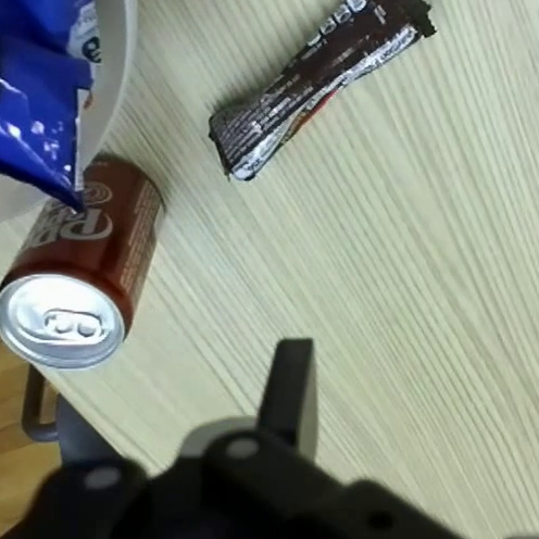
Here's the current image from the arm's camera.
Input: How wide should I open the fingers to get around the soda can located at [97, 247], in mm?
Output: 56 millimetres
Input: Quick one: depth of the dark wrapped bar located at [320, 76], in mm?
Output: 377 millimetres
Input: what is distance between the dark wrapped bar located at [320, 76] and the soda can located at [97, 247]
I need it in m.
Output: 0.129 metres
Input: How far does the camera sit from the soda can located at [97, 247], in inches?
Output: 13.9 inches
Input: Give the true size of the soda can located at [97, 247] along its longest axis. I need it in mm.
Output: 112 millimetres
